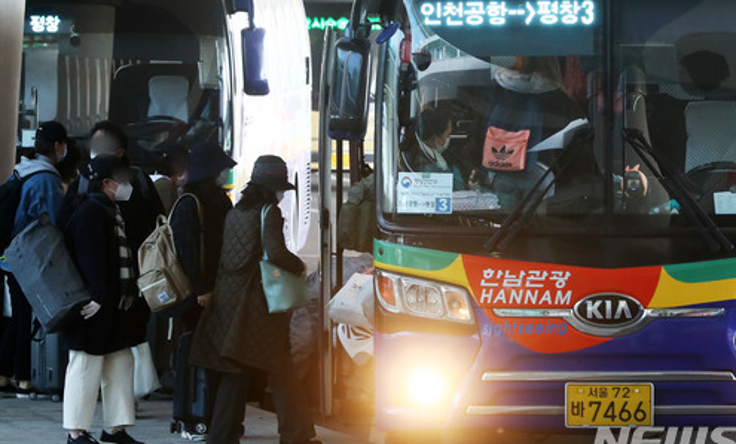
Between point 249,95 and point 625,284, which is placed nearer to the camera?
point 625,284

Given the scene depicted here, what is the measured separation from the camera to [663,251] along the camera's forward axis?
52.3 feet

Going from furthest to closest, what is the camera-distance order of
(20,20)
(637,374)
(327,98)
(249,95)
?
(249,95) > (20,20) > (327,98) > (637,374)

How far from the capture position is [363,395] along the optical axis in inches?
859

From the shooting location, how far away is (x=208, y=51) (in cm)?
2815

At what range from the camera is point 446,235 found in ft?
53.1

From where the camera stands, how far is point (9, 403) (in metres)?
21.2

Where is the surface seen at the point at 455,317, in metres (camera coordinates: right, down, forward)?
(0.43, 0.46, 16.06)

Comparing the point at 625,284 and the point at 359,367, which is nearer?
the point at 625,284

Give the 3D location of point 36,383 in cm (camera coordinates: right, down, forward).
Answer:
(-216, 106, 2152)

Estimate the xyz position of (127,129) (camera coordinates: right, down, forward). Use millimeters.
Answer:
(-2054, -786, 28118)

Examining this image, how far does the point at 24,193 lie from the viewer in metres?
20.8

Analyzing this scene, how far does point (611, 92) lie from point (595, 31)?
13.0 inches

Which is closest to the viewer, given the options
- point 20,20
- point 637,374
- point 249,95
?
point 637,374

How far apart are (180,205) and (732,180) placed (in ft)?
10.8

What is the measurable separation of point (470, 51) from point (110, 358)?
2581mm

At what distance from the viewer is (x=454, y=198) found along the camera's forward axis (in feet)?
53.4

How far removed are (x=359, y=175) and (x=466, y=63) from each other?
7596 mm

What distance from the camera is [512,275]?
16.0 metres

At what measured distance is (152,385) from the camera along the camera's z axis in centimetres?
2009

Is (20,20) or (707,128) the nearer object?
(707,128)

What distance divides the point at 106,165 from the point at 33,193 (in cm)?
373

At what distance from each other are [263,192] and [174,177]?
11.7 ft
